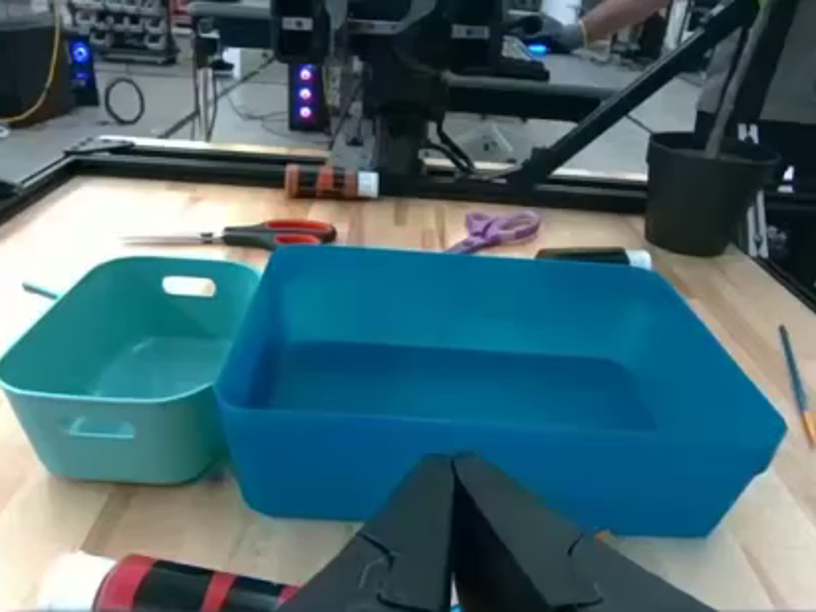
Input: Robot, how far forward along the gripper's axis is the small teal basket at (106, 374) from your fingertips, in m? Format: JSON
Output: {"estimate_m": 0.26}
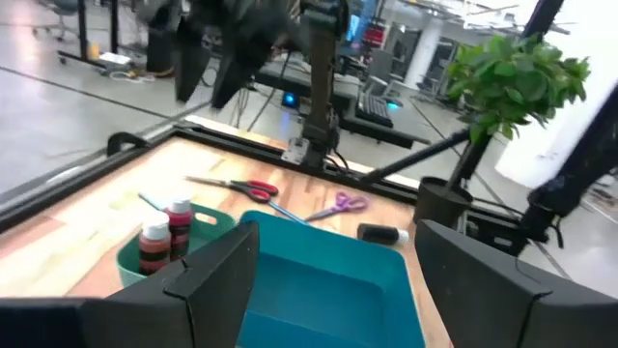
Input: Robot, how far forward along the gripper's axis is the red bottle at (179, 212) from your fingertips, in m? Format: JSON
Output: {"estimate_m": 0.27}
